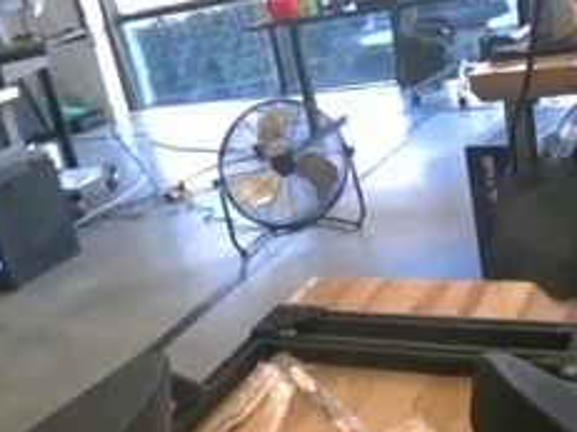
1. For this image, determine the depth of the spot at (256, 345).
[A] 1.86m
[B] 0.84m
B
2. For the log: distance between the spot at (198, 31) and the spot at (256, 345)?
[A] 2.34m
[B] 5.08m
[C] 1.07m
B
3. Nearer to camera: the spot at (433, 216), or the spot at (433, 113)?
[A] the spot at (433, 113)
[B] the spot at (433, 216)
B
